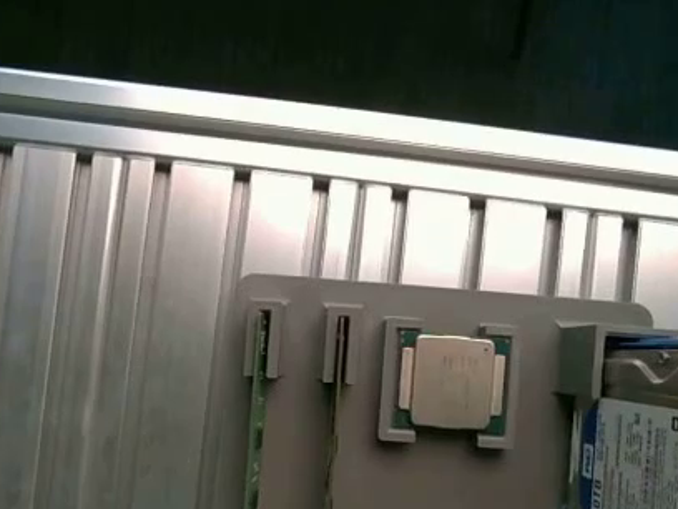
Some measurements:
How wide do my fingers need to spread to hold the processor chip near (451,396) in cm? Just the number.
4.3
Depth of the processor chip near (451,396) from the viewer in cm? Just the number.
30.7
